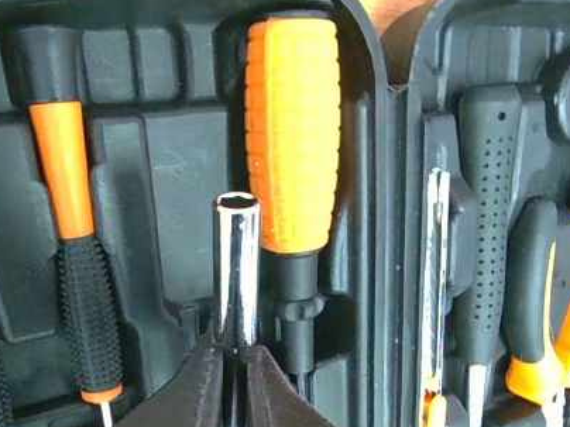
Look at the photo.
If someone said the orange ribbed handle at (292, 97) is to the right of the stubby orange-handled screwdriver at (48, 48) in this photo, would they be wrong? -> No.
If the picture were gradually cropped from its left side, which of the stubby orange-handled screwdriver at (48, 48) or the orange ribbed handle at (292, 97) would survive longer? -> The orange ribbed handle.
